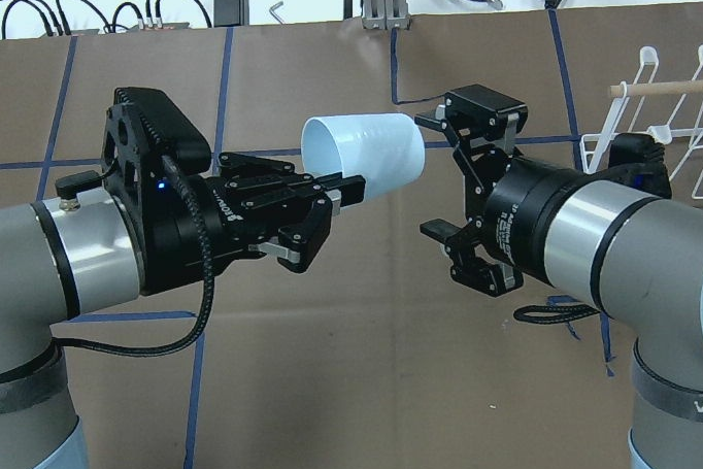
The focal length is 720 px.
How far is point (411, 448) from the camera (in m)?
0.807
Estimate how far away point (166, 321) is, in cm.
89.5
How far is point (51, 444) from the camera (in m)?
0.456
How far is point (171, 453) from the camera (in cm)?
82.7
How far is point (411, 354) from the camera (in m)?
0.858
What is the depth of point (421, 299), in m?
0.884
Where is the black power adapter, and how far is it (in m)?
(230, 3), 1.202 m
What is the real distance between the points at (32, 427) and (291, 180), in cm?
24.3
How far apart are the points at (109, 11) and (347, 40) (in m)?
0.441
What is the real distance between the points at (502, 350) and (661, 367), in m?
0.463
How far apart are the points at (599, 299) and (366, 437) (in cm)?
45.5
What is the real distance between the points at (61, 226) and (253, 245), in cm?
12.1
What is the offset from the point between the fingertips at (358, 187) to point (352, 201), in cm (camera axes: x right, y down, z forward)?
-0.4, 1.3, -1.2
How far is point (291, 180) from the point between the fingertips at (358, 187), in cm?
5.6
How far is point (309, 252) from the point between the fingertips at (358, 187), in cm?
9.0
